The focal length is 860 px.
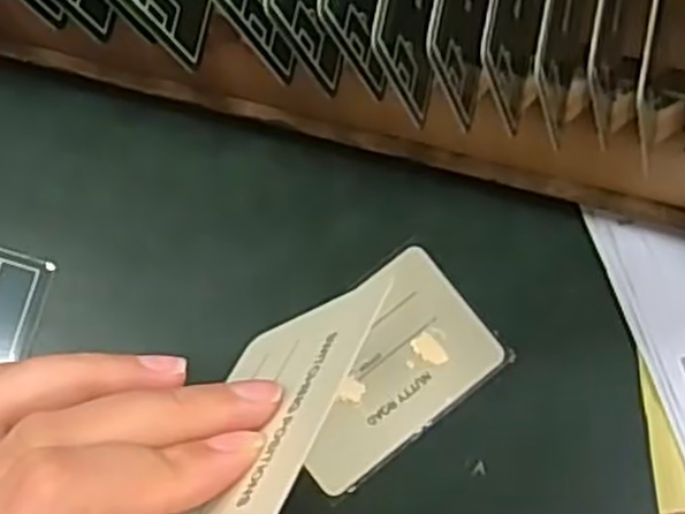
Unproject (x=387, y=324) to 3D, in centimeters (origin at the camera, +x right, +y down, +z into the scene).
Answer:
(1.5, 2.5, 32.2)

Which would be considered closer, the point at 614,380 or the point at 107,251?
the point at 107,251

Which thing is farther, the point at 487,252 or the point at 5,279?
the point at 487,252

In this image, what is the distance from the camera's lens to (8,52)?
294 mm

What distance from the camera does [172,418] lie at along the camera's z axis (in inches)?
6.84

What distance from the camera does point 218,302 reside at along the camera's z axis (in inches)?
12.26

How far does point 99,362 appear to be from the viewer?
19.0cm

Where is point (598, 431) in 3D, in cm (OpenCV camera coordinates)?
(9.2, 6.5, 33.4)

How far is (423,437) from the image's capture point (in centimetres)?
31.8

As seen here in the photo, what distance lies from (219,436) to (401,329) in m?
0.15

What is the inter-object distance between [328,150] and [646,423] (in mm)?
155

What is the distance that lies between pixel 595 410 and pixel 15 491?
0.24m

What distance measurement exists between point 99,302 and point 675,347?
214 millimetres

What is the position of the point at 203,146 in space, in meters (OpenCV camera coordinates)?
(-0.053, -0.041, 0.318)

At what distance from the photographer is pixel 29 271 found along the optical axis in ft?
0.97

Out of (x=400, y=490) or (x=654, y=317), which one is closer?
(x=400, y=490)

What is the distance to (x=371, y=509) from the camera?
308 mm

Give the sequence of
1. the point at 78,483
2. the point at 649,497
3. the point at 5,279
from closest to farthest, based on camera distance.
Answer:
1. the point at 78,483
2. the point at 5,279
3. the point at 649,497

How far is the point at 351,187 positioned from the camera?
327 mm

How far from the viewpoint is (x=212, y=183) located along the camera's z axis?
1.039 feet

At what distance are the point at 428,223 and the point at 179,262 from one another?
0.10 metres

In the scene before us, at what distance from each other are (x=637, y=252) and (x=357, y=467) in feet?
0.44

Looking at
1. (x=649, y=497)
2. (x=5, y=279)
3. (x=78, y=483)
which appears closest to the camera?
(x=78, y=483)
